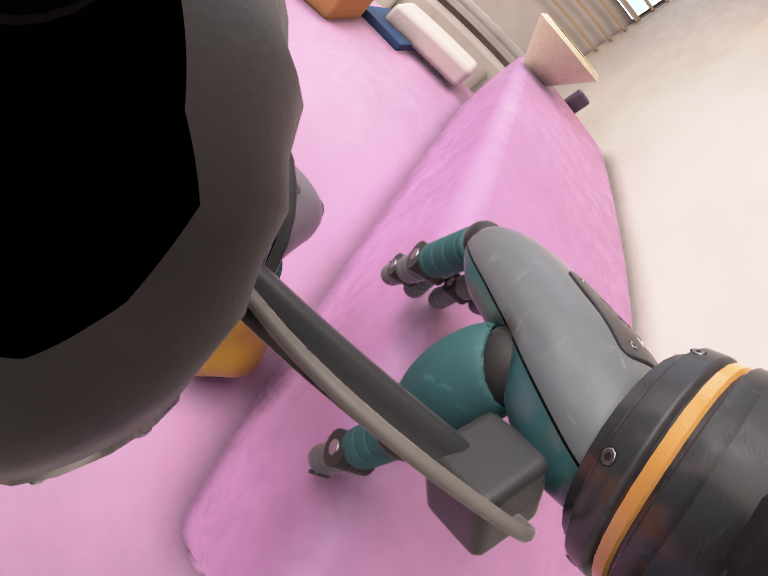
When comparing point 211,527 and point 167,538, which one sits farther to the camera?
point 167,538

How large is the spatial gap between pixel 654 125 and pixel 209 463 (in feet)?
4.219

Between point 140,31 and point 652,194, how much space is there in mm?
942

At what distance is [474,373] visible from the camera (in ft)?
0.310

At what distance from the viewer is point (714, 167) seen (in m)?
0.566

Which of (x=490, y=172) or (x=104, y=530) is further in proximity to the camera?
(x=490, y=172)

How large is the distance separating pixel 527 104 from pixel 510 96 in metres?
0.047

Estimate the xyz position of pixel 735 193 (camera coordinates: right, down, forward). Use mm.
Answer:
(658, -177, 484)

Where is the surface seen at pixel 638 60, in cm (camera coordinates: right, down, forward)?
(116.8, -104.4, 125.9)

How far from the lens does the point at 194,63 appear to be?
0.015 meters

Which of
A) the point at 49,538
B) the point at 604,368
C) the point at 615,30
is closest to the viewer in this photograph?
the point at 604,368

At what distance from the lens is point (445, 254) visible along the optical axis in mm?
155

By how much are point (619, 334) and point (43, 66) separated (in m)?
0.130

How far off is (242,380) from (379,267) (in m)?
0.188

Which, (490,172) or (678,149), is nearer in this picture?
(490,172)

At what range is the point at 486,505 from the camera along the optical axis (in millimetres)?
57

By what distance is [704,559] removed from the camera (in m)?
0.029

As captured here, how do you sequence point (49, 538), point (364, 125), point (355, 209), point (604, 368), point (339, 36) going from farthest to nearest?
point (339, 36) > point (364, 125) > point (355, 209) > point (49, 538) > point (604, 368)

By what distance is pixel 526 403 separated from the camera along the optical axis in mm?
80

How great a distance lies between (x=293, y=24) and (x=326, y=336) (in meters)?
0.865

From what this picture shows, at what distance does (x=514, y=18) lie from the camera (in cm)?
207.3

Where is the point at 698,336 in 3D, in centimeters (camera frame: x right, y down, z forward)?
(45.6, 7.0, 41.9)

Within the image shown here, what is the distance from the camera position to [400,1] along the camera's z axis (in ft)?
6.394
